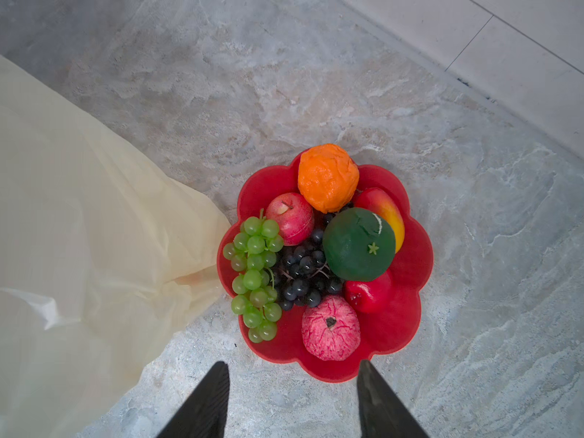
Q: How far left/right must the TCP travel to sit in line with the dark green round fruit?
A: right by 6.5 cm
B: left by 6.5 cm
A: A
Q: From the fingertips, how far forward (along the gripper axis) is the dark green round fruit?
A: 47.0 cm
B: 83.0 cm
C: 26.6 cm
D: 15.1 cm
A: D
